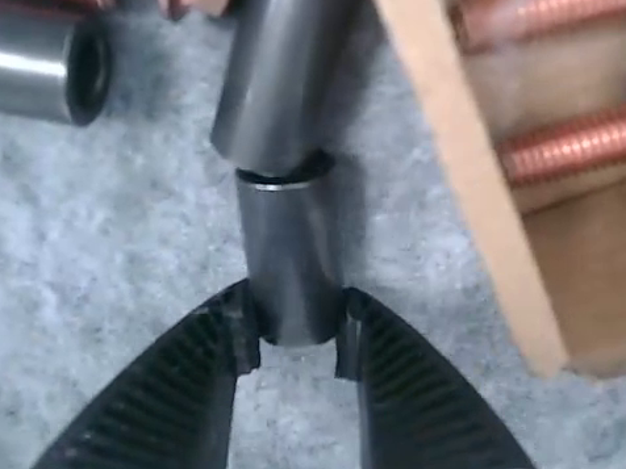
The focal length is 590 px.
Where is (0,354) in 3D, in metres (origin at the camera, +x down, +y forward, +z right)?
(0.026, 0.135, -0.069)

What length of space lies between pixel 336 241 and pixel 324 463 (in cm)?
6.8

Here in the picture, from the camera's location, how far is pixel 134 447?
3.38 inches

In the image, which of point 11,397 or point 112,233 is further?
point 11,397

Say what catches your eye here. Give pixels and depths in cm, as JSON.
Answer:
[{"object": "dark steel sleeve", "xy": [287, 238], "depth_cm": 10.2}]

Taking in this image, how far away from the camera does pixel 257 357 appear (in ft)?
0.379

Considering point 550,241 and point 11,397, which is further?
point 11,397

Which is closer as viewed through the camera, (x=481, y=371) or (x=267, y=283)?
(x=267, y=283)

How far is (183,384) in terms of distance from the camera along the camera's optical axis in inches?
3.86

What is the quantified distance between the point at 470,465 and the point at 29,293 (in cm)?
9.5

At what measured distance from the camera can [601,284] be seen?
9.2cm

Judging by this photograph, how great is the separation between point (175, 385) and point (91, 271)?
40mm

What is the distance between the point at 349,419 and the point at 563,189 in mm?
73

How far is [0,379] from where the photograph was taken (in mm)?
139

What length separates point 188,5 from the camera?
0.088 metres

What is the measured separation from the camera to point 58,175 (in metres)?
0.115

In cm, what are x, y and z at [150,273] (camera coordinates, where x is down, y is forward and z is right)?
(0.8, 12.5, -3.4)

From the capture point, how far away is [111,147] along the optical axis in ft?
0.368
